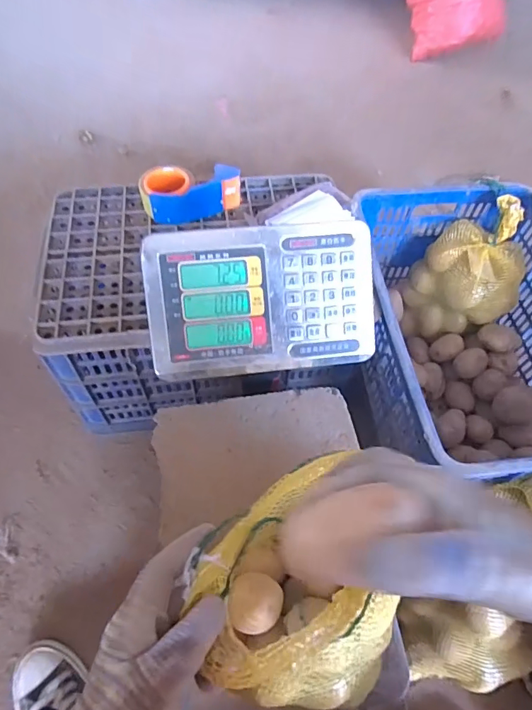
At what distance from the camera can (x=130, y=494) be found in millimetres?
806

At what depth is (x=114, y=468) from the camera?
823 millimetres

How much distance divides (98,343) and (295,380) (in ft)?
1.106

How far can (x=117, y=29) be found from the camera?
5.687 ft

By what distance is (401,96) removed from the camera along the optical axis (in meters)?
1.577

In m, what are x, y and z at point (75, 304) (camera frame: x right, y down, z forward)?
(-0.281, -0.074, 0.666)

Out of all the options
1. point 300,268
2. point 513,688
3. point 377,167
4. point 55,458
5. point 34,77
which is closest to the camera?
point 300,268

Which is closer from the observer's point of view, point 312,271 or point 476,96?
point 312,271

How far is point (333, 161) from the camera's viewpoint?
1.336 m

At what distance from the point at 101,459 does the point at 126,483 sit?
2.56 inches

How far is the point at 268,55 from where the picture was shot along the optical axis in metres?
1.721

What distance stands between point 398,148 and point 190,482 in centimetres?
124.0

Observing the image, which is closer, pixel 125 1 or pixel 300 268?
pixel 300 268

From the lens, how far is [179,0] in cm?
185.5

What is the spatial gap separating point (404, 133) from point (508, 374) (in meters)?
0.925

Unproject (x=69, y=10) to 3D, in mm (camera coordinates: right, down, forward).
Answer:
(-773, -1351, 1768)

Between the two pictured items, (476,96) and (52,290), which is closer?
(52,290)

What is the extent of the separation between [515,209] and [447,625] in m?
0.680

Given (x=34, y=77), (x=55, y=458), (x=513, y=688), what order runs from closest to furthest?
(x=513, y=688) < (x=55, y=458) < (x=34, y=77)

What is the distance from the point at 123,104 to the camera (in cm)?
143.6

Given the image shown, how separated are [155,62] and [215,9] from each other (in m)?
0.473

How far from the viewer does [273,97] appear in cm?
151.3

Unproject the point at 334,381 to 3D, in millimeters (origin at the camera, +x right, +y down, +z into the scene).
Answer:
(123, 48, 810)
